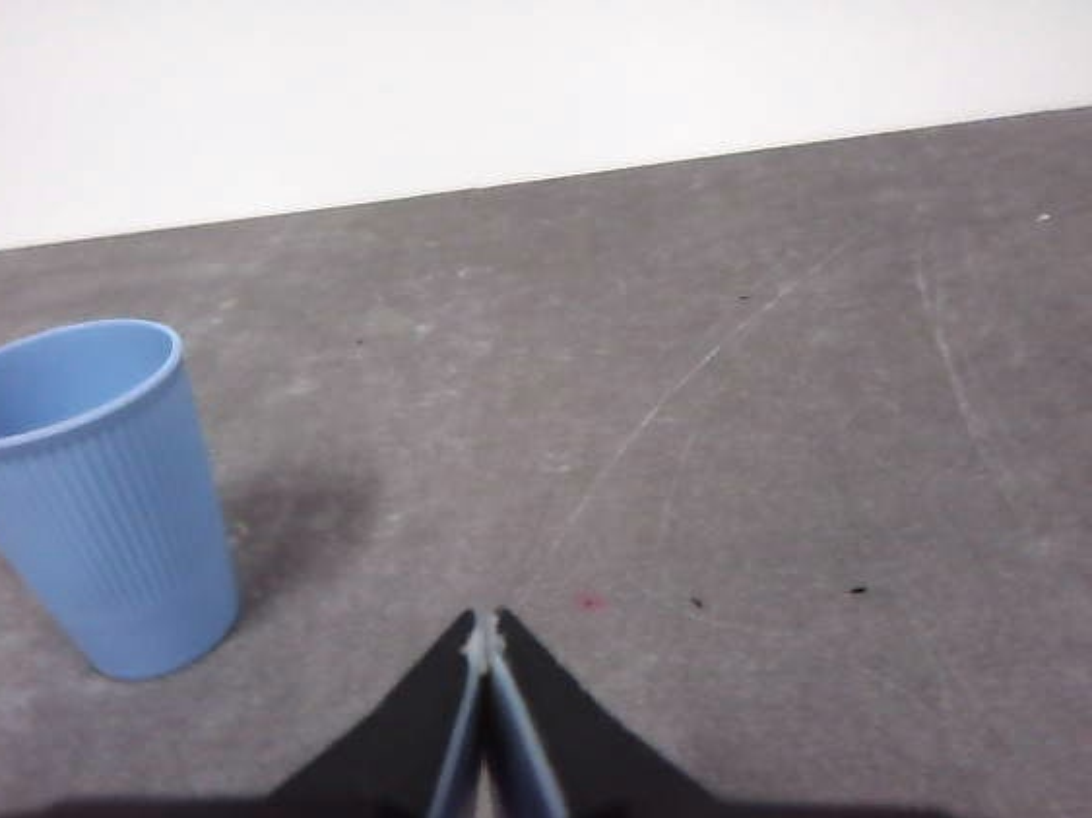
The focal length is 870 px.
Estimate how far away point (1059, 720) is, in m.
0.237
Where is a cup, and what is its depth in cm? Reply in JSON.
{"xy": [64, 437], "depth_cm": 24.6}
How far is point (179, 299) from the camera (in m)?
0.624
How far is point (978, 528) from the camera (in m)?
0.303
